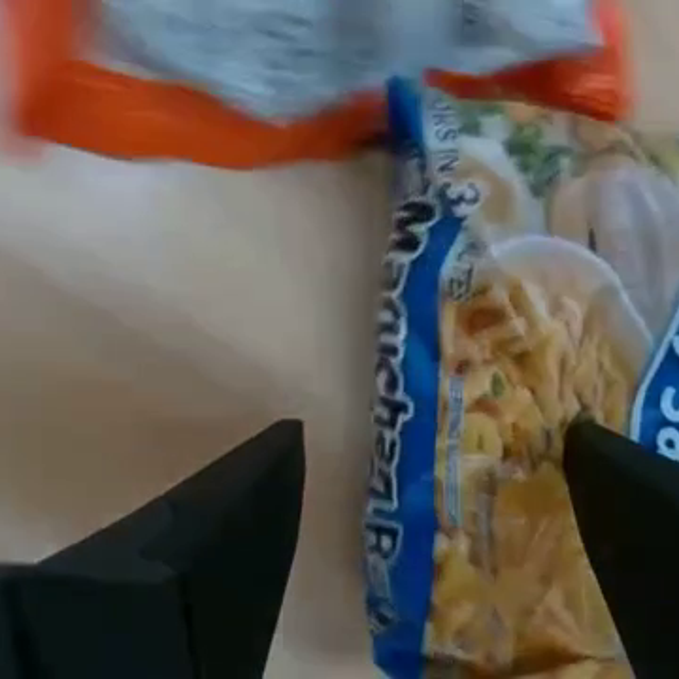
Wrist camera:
the packet at (613, 270) relative to gripper ... Right by 2.9cm, up by 3.2cm, forward by 0.2cm.
